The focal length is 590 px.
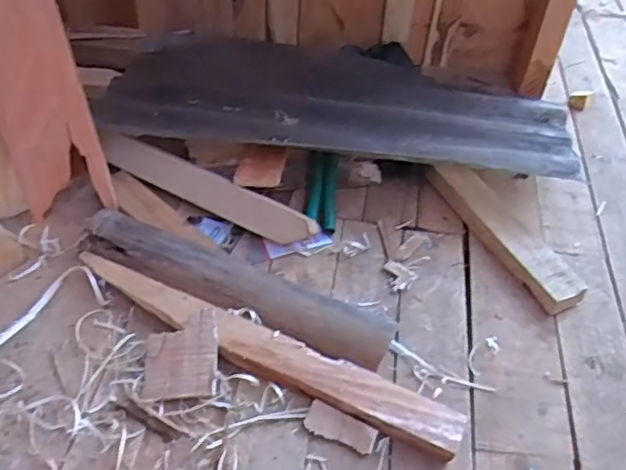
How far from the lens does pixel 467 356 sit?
729mm

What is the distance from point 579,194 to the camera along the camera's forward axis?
954 millimetres

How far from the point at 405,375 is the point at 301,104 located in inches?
19.69

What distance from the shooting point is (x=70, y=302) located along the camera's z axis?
2.467ft

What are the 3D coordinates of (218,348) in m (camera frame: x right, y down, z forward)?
(-0.110, 0.132, 0.691)

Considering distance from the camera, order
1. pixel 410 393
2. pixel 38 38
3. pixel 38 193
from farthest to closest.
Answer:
pixel 38 193 > pixel 38 38 > pixel 410 393

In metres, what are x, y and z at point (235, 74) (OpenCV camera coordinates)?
(-0.139, -0.287, 1.062)

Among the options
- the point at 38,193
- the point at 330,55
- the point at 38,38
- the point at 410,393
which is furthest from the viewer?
the point at 330,55

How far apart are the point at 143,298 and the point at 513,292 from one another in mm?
483

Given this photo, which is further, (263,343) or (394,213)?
(394,213)

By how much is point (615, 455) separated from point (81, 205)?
768 millimetres

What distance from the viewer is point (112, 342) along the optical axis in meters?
0.717

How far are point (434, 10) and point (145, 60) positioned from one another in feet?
1.753

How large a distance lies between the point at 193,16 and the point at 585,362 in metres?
0.911

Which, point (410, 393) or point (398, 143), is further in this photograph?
point (398, 143)

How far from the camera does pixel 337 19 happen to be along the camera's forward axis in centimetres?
109.7

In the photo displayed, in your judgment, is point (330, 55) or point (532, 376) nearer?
point (532, 376)

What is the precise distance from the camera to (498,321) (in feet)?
2.514

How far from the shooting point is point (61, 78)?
779 millimetres

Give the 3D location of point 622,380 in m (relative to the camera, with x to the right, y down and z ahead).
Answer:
(0.372, 0.175, 0.714)

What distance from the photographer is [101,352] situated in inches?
27.51

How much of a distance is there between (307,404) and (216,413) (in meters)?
0.102

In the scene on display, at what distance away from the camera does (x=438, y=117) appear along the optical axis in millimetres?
954
